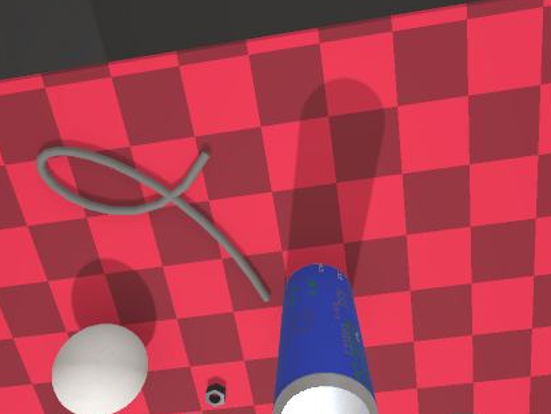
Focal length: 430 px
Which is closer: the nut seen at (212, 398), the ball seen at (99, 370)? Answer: ball
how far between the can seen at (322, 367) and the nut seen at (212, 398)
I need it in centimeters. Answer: 19.7
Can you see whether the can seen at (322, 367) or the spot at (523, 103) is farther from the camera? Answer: spot at (523, 103)
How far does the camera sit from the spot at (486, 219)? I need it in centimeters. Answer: 31.1
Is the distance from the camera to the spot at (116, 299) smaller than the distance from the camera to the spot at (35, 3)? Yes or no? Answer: yes
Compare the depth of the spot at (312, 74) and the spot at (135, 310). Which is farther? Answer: spot at (135, 310)
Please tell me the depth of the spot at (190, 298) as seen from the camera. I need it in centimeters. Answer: 34.5
